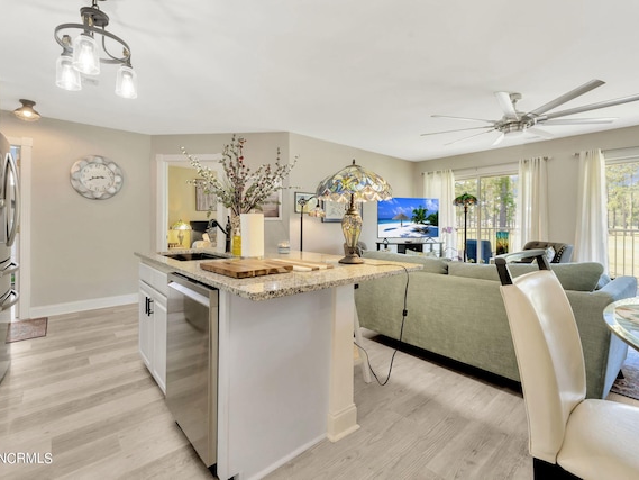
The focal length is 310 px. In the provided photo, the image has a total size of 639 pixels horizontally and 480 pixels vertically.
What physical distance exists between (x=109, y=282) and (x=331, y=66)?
3.86 metres

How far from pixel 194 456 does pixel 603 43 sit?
12.2 feet

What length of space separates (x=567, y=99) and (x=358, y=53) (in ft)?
5.62

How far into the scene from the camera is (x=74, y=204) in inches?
152

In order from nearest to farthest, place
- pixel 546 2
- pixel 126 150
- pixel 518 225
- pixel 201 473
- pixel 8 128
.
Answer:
pixel 201 473, pixel 546 2, pixel 8 128, pixel 126 150, pixel 518 225

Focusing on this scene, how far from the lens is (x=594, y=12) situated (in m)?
1.98

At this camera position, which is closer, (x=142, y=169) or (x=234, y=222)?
(x=234, y=222)

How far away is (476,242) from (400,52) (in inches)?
183

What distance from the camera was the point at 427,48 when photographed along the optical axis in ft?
7.77

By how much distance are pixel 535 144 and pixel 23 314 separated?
7621 mm

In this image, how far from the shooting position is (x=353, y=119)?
399 cm

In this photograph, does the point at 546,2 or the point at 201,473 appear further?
the point at 546,2

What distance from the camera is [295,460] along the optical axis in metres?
1.49

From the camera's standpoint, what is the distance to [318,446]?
1588 mm

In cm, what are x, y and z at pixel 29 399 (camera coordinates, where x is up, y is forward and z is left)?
(-102, 195, 185)

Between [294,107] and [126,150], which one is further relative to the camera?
[126,150]

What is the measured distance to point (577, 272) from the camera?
1.97 meters

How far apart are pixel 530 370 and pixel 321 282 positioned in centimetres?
74

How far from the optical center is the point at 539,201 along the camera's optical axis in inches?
205

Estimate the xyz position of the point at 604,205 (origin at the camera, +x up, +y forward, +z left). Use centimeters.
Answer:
(50, 464, -413)

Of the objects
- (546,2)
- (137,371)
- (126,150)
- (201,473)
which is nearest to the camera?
(201,473)

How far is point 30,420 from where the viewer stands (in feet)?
5.71

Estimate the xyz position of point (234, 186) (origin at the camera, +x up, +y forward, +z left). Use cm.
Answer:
(38, 220, 61)
